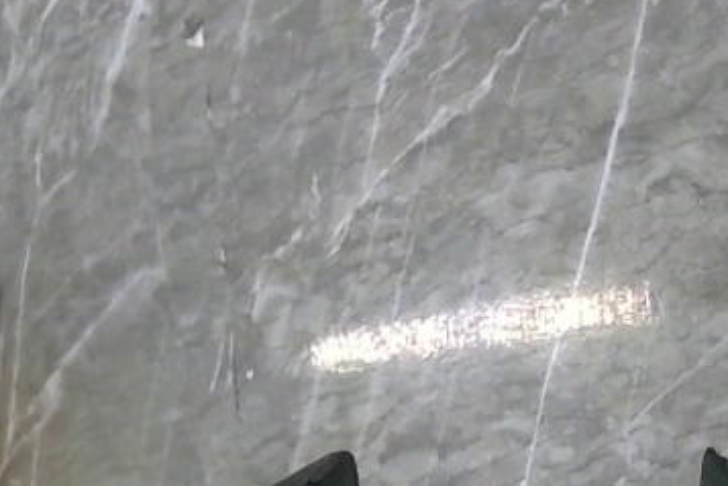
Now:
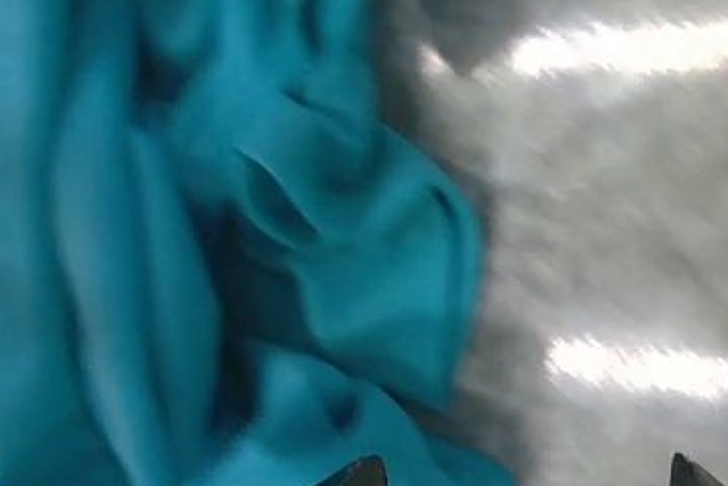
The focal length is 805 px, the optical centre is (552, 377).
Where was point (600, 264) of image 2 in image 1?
[435, 237]
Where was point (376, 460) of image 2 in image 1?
on the gripper
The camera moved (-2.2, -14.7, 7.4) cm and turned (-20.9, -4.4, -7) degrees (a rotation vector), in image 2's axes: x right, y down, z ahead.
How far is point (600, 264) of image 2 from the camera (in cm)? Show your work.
Same point in image 1: (435, 237)
Lens distortion: small
Corrected for the turn = (435, 237) rotated by (20.9, 4.4, 7) degrees = (526, -111)
Shift in y = -111 − 264 = -375 px
Pixels from centre = -111 − 377 = -488 px
Depth = (focal length × move down − pixels from centre × move ahead) ÷ shift = (805 × (-14.7) − (-488) × 7.4) ÷ (-375) = (-11833.5 − (-3611.2)) ÷ (-375) = -8222.3 ÷ (-375) = 21.9 cm
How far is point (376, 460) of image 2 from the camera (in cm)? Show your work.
Same point in image 1: it moves with the camera, so can't triangulate
Depth by eye ≈ 14.8 cm
